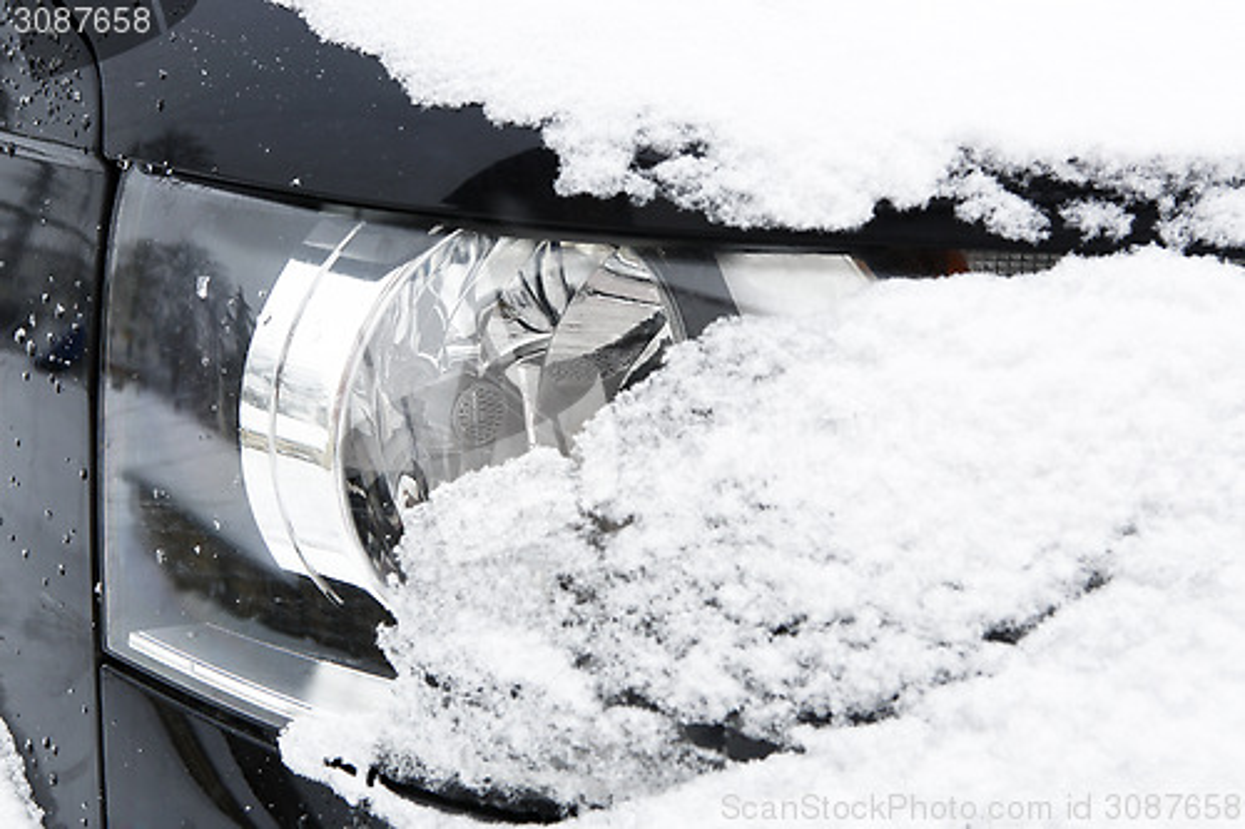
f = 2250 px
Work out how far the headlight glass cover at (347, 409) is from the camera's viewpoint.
1117 millimeters

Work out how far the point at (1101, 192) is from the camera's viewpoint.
1092 millimeters

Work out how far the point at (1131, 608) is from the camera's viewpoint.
1067 millimeters

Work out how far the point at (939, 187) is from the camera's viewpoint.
1084 millimeters

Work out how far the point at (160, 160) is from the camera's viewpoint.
1175 millimeters

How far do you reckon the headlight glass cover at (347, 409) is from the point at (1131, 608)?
393 millimeters

